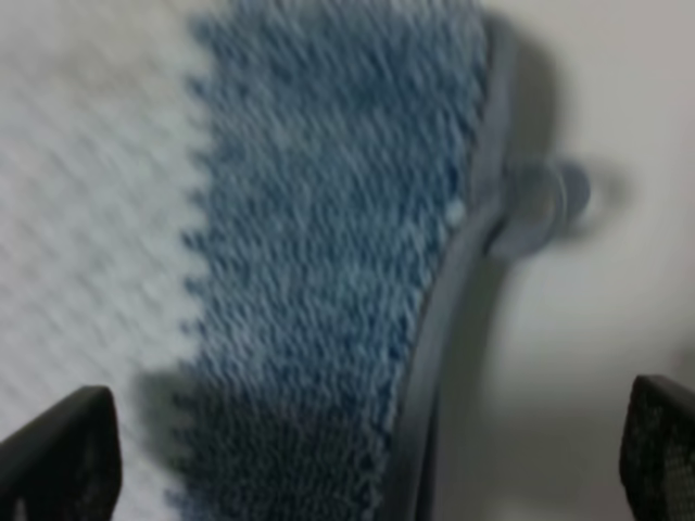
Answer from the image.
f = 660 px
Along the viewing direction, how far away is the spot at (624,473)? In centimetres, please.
11.4 centimetres.
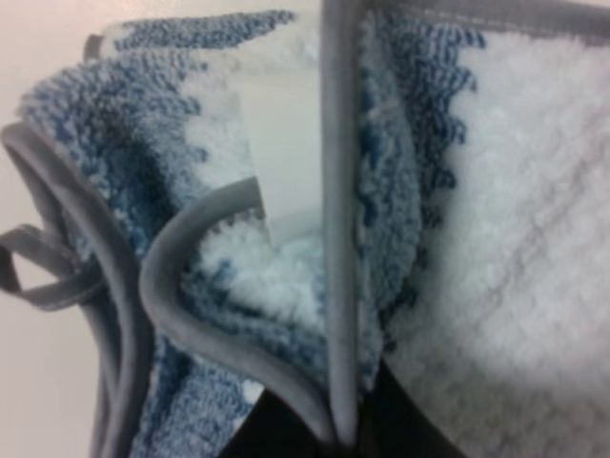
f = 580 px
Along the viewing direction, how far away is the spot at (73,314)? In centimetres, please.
22.2 centimetres.
